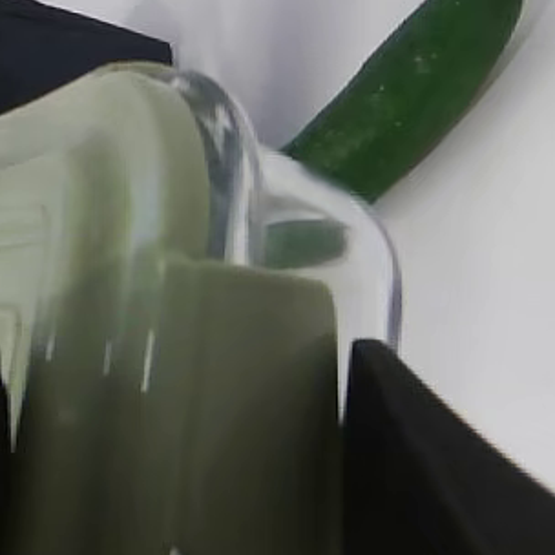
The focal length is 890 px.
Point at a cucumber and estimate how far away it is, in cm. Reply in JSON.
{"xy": [420, 83], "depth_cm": 34.2}
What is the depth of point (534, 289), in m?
0.332
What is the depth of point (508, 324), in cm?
33.7
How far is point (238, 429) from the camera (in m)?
0.105
